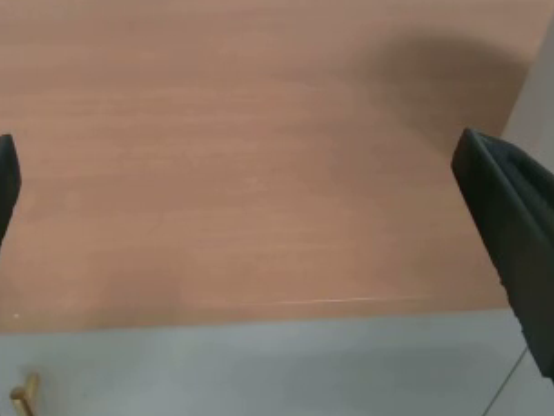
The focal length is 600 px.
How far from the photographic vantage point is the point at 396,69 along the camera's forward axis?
0.56 metres

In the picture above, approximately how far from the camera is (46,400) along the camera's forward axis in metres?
0.40

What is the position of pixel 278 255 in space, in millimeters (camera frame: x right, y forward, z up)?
(0, 381, -29)

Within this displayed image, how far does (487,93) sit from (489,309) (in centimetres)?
24.3

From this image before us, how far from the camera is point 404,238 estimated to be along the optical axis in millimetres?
403

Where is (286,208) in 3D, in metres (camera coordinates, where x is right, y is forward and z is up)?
(0.005, 0.414, 0.001)

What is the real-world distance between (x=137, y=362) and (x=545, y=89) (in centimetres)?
31.9

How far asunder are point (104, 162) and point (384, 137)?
222 mm

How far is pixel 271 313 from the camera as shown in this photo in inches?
13.87

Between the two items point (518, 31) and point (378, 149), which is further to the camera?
point (518, 31)

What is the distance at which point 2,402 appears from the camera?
0.39 meters

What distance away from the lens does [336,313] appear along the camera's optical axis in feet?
1.19

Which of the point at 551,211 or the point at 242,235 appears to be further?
the point at 242,235

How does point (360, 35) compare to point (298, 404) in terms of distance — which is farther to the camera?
point (360, 35)

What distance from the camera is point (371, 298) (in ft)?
1.20

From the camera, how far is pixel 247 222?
0.40 meters

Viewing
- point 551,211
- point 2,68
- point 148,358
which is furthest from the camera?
point 2,68

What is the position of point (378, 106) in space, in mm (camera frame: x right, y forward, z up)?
(86, 515, 89)

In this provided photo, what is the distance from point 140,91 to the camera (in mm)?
504

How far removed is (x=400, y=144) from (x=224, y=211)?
16.0 cm

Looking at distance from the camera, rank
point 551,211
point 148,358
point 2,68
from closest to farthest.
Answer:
point 551,211, point 148,358, point 2,68

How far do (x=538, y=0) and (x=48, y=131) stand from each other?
1.883 ft

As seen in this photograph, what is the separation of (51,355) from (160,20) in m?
0.38
